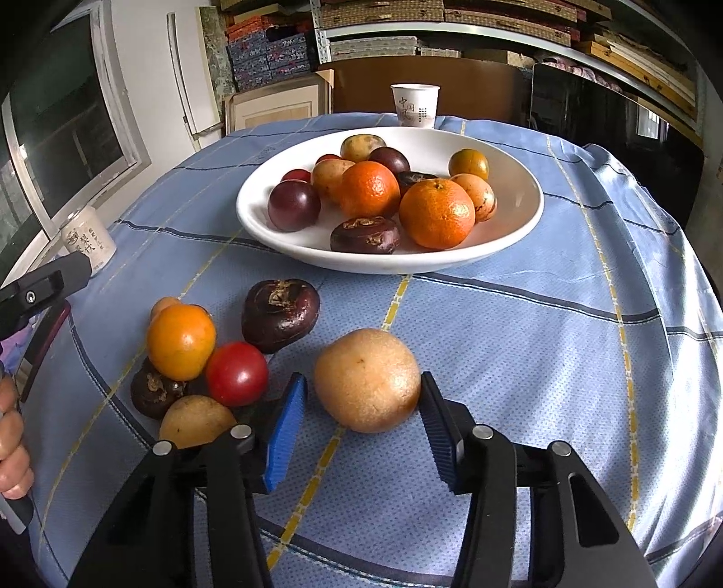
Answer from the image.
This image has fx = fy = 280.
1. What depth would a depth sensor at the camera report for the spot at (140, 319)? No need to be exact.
Around 18 centimeters.
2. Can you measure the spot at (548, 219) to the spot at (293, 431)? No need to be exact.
Around 26 centimeters.
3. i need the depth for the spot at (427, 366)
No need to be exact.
Around 14 centimeters.
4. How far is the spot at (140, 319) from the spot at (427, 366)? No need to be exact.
Around 22 centimeters.
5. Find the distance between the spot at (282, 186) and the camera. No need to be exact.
Around 19 centimeters.
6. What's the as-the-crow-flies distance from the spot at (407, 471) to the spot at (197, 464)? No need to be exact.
Around 8 centimeters.
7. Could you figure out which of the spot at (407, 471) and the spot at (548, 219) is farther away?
The spot at (548, 219).
